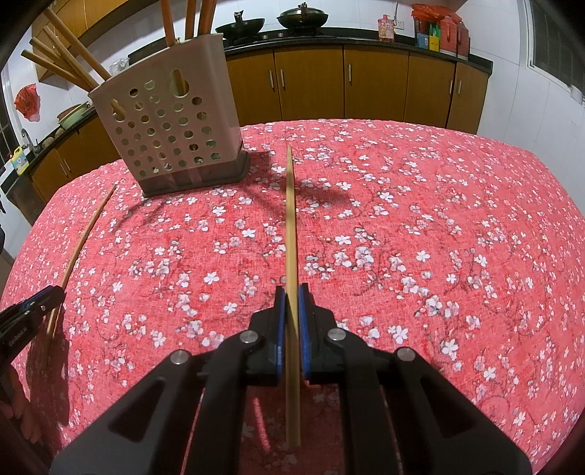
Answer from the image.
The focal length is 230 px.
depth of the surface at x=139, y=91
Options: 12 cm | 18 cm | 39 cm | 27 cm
12 cm
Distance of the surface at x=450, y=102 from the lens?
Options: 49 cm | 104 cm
104 cm
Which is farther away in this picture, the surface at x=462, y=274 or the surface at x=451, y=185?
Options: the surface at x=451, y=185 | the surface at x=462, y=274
the surface at x=451, y=185
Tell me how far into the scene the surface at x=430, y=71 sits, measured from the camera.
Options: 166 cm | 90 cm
90 cm
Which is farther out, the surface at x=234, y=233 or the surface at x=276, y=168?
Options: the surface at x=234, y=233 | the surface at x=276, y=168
the surface at x=276, y=168
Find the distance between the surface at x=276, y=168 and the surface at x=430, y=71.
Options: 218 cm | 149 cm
149 cm
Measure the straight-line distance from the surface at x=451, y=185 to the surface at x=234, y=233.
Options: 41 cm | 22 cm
22 cm
